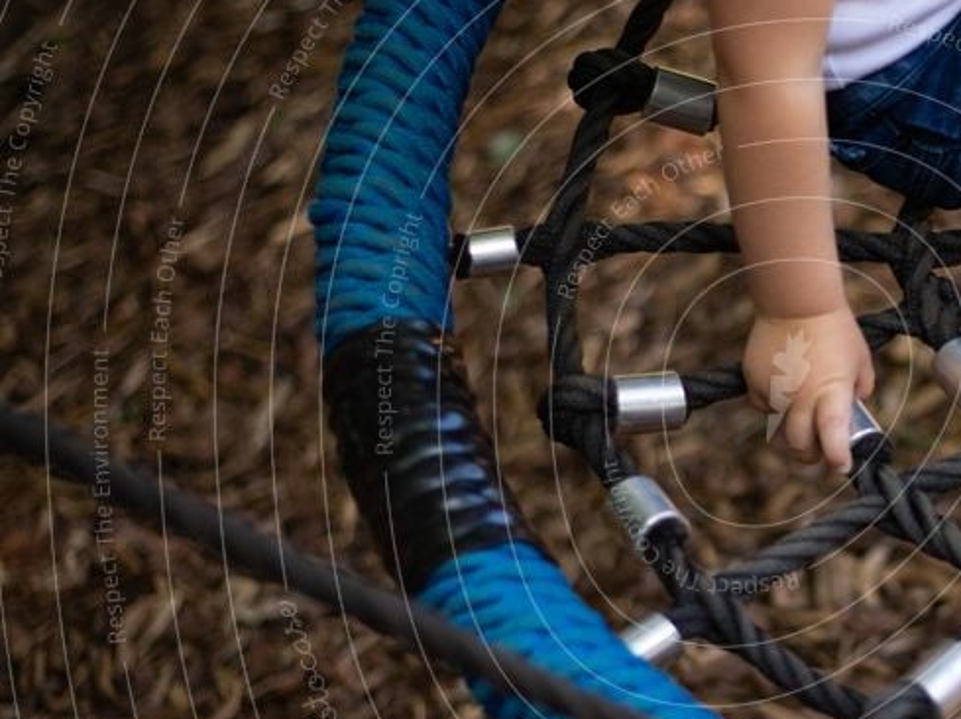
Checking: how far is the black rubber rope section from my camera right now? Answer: 1.32 metres
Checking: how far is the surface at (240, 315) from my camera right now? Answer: 1.76 metres
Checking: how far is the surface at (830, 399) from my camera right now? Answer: 1.39 metres
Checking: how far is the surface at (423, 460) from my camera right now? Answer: 1.32 metres
